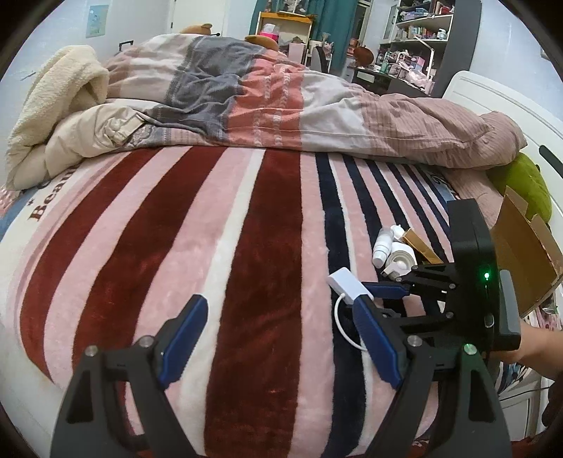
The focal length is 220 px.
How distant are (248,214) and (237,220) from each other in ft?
0.062

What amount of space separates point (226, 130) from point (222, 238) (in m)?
0.273

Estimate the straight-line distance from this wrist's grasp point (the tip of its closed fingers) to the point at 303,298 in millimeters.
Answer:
86

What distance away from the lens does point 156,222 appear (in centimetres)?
23.7

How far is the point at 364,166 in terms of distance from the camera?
0.463 m

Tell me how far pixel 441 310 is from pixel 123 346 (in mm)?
370

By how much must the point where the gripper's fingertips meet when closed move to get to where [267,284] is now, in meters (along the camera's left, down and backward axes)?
(0.013, 0.011, -0.082)

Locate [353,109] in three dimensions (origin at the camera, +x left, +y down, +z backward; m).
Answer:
(-0.172, -0.302, -0.422)

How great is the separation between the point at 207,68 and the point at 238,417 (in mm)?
655

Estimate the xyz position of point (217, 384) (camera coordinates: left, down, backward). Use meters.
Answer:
(0.051, 0.117, -0.140)

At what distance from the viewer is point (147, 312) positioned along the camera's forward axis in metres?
0.165

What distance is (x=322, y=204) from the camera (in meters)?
0.322

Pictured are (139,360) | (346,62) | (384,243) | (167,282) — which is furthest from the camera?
(346,62)

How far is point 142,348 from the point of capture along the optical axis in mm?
63

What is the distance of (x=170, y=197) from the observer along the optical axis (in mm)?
271

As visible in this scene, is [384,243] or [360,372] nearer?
[360,372]

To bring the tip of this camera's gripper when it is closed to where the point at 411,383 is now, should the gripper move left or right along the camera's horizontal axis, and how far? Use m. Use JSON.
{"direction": "right", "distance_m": 0.043}

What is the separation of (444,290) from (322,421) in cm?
16.2

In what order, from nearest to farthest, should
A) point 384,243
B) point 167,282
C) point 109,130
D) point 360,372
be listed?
point 360,372, point 167,282, point 384,243, point 109,130

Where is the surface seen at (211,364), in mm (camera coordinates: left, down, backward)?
(57, 104, -150)

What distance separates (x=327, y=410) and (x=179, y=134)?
491 mm

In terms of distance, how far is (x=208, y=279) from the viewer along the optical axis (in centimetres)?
20.3

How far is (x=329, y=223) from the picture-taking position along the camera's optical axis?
0.969 feet

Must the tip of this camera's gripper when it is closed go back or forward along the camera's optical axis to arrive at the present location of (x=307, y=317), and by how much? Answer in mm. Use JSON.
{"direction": "forward", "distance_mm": 65}

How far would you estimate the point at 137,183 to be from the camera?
27.8cm

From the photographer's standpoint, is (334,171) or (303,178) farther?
(334,171)
